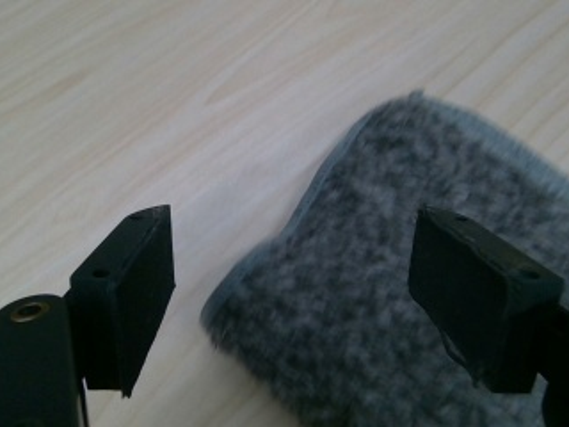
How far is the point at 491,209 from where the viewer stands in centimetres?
15.7

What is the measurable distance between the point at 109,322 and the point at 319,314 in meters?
0.092

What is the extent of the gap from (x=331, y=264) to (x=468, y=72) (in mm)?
109

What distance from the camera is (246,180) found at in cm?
16.4

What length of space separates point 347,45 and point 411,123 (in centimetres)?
5.0

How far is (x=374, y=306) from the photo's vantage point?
0.146 metres

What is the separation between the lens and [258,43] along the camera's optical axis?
0.615 ft

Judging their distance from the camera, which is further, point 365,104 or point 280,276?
point 365,104

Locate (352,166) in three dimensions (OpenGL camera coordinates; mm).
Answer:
(28, 20, -165)

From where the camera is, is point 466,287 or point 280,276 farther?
point 280,276

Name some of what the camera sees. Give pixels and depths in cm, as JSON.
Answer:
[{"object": "cloth", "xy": [379, 221], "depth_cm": 15.6}]

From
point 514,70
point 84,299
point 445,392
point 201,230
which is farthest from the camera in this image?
point 514,70

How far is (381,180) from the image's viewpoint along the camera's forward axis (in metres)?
0.162

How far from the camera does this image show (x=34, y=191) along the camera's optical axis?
165mm

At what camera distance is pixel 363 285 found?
5.84 inches

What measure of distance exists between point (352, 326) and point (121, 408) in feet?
0.295

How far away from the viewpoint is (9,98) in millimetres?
182

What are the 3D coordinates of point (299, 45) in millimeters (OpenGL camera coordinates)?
(7, 81, -186)
